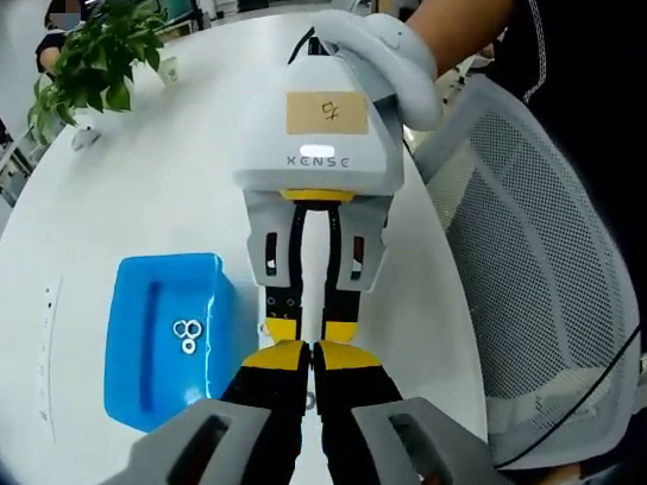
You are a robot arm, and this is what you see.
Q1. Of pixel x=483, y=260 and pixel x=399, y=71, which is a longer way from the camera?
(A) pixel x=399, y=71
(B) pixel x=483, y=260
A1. (B)

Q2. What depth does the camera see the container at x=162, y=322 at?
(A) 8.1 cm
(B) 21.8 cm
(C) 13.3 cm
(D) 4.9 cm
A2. (B)

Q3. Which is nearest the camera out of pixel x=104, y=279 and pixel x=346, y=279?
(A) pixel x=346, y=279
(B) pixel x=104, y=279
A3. (A)

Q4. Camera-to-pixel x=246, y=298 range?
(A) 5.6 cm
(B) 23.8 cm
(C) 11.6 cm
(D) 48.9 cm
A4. (B)

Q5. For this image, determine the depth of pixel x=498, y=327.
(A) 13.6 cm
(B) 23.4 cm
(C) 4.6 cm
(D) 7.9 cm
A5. (B)

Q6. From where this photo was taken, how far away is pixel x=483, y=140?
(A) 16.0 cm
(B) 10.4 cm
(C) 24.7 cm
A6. (C)

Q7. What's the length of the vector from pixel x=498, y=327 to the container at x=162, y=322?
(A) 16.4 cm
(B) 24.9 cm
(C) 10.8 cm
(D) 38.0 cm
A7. (D)

